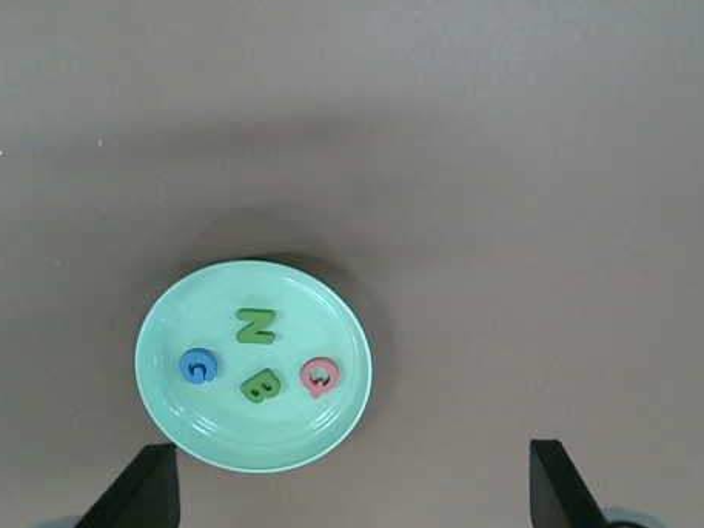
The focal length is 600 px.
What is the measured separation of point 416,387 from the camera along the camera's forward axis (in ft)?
1.779

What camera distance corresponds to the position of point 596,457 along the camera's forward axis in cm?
55.8

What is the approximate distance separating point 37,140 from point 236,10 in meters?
0.192

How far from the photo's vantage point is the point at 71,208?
1.652ft

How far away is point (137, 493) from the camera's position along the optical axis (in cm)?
13.1

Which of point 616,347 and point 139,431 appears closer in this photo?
point 616,347

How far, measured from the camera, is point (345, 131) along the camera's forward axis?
0.474 metres

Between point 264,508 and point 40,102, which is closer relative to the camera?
point 40,102

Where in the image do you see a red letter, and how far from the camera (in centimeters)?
(321, 376), 53.7 centimeters

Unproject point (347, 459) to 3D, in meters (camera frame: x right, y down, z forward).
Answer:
(-0.003, 0.183, 0.568)

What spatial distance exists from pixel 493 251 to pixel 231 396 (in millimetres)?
265

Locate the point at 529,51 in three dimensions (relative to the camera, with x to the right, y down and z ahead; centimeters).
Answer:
(13.8, -16.6, 44.9)

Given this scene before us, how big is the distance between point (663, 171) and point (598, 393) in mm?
208

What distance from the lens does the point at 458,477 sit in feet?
1.872

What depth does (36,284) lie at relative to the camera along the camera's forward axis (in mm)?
524

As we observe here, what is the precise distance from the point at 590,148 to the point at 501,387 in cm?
22.5

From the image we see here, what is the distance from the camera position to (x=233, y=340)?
1.740ft

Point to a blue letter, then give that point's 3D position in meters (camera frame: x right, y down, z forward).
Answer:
(197, 365), at (-0.134, 0.088, 0.535)

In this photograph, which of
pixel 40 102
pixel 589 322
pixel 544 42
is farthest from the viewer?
pixel 589 322
